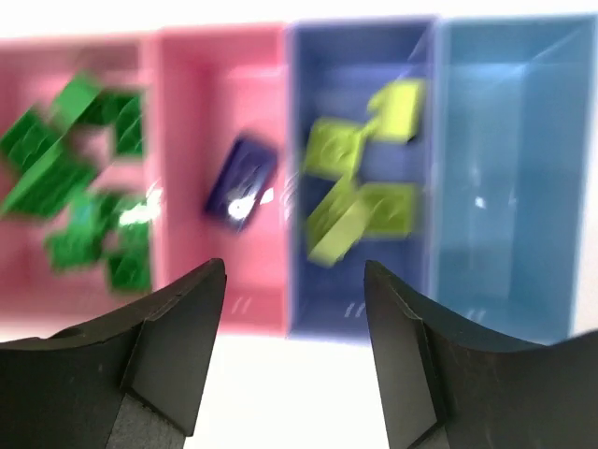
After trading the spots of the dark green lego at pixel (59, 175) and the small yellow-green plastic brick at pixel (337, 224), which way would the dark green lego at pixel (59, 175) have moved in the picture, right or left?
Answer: Right
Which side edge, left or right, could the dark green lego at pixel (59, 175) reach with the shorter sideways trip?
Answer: Left
